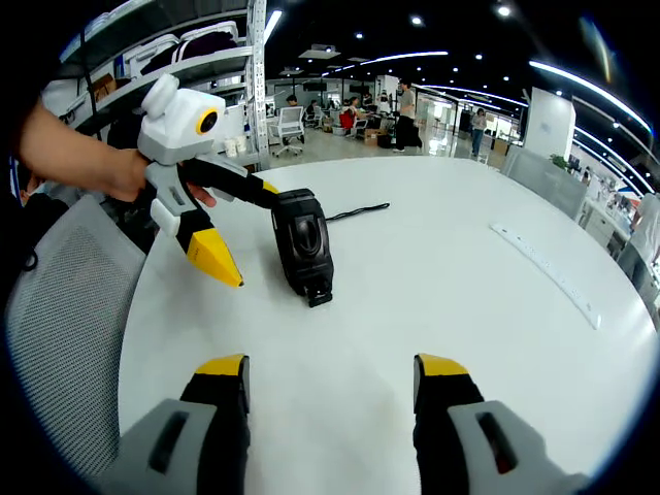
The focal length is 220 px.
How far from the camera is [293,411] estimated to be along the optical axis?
0.424 ft

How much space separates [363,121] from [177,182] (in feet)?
17.178

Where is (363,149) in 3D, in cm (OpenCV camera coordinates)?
(57.3, -207.3, 386.8)

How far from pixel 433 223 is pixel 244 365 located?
337 mm

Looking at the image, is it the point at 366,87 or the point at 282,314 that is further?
the point at 366,87

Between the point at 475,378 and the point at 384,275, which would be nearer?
the point at 475,378

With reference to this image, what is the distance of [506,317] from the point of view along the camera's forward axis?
18.3 centimetres

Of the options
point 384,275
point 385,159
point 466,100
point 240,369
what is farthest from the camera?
point 466,100

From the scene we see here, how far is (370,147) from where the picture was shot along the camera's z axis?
156.42 inches

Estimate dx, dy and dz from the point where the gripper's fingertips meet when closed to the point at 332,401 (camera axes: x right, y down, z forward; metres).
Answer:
(-0.005, 0.047, 0.011)

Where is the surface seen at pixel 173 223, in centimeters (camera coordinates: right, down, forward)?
(-10.9, -2.2, 11.9)

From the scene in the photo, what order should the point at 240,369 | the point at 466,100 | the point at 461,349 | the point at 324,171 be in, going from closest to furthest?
the point at 240,369 → the point at 461,349 → the point at 324,171 → the point at 466,100

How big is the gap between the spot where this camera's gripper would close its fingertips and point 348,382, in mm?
44

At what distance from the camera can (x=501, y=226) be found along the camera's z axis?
0.339 m

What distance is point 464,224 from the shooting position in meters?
0.334

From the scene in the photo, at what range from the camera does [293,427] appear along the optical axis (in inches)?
4.69

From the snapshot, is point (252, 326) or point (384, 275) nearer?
point (252, 326)

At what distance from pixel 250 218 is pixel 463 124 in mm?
6568

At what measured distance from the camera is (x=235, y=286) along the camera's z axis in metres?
0.132

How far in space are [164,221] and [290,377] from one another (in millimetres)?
151

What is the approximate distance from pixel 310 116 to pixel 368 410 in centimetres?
659.1

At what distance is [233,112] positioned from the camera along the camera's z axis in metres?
0.892

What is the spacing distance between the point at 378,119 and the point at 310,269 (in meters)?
5.161

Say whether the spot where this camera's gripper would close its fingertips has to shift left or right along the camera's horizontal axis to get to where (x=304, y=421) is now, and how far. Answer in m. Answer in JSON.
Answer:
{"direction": "left", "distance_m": 0.025}

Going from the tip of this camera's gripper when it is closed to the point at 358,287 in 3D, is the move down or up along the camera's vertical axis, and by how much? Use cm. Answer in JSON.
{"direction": "up", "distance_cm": 2.8}

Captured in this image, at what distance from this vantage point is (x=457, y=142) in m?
4.381

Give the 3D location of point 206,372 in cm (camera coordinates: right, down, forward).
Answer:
(-5.8, 5.3, 7.6)
